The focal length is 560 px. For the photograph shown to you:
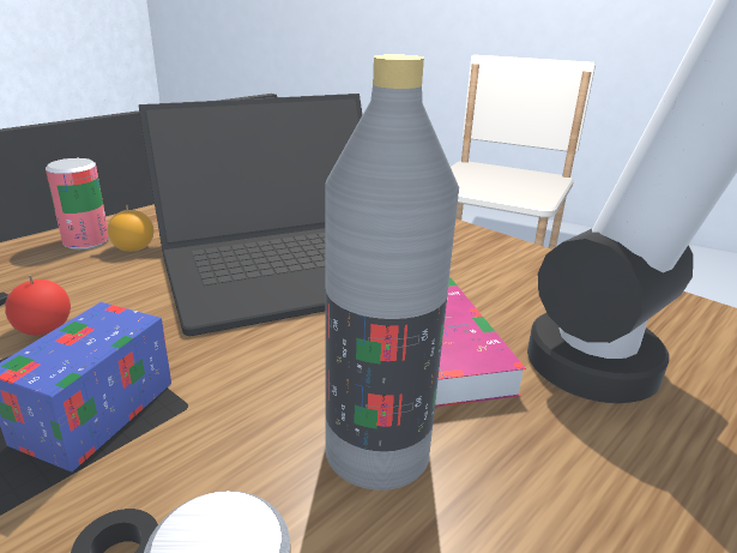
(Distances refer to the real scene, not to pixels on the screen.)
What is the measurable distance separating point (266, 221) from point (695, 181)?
0.572 metres

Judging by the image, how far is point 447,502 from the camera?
0.432 metres

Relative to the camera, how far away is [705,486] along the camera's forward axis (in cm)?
45.9

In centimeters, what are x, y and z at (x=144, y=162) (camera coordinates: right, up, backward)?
(-42.2, 21.4, -103.6)

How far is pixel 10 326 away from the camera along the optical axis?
0.621 metres

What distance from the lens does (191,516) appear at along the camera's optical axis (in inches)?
10.38

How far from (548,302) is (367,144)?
0.295 metres

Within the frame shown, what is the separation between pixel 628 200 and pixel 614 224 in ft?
0.082

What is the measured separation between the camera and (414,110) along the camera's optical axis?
337 millimetres

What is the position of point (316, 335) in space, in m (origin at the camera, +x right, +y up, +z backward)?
(-0.059, -0.066, -0.631)

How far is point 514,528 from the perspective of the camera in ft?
1.357

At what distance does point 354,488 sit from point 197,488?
12.2cm

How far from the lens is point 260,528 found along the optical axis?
0.260 meters

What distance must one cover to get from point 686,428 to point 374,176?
388 mm

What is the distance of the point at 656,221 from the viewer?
475 millimetres

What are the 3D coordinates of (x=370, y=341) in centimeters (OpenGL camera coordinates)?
(0.1, -4.3, -37.8)

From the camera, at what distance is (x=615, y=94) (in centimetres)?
262.1
